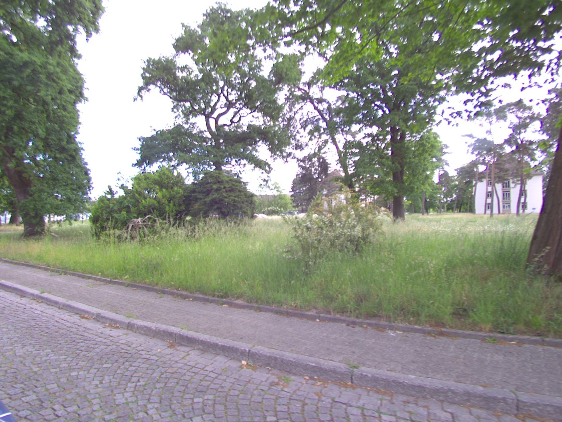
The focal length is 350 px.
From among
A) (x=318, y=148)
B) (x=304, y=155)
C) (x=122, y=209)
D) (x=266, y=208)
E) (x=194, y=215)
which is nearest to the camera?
(x=266, y=208)

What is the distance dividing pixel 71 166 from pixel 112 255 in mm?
14506

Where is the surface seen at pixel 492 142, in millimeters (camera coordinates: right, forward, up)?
(35225, 61581, 11106)

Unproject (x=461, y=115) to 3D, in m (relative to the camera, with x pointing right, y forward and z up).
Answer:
(3.37, 6.86, 1.74)

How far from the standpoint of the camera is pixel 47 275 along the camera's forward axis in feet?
26.9

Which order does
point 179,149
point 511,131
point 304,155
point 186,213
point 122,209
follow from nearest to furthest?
1. point 122,209
2. point 186,213
3. point 179,149
4. point 304,155
5. point 511,131

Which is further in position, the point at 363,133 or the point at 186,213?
the point at 363,133

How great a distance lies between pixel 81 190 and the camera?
20.3 metres

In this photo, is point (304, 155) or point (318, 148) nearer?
point (318, 148)

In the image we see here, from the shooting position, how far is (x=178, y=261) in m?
7.95

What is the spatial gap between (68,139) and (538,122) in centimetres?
6571

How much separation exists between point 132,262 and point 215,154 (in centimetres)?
1257

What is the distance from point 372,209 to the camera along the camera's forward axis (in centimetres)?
1024

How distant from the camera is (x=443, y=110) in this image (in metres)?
6.13

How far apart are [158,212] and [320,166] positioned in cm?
2491

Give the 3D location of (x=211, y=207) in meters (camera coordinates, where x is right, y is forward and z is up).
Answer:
(-3.12, 15.42, 0.14)

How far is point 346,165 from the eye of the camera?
121 ft

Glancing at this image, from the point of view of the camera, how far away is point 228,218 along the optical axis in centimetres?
1539

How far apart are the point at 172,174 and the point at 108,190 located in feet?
11.2

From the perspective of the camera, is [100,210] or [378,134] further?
[378,134]

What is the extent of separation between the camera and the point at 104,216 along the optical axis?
15.6 meters

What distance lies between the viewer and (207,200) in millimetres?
15272

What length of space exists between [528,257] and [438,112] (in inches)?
118
